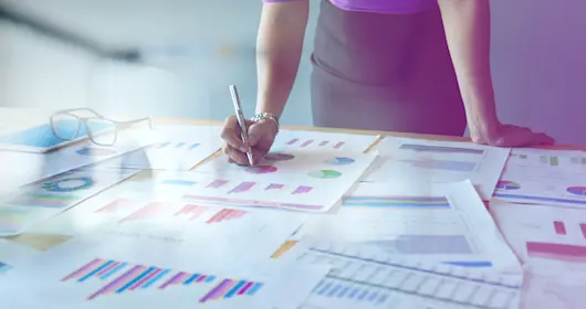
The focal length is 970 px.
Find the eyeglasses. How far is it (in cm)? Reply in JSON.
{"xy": [89, 126], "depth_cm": 156.9}
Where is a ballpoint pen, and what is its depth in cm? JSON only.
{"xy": [241, 120], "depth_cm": 144.7}
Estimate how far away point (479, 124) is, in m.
1.546
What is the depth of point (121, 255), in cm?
108.1
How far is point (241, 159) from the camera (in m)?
1.402
